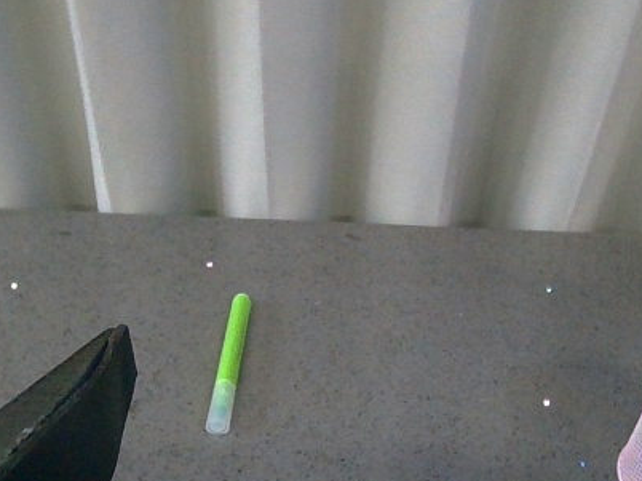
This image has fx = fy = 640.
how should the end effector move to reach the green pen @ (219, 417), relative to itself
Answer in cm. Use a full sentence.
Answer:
The end effector reaches the green pen @ (219, 417) with its fingertips after moving 8.1 centimeters to the left, 26.3 centimeters down and 23.0 centimeters forward.
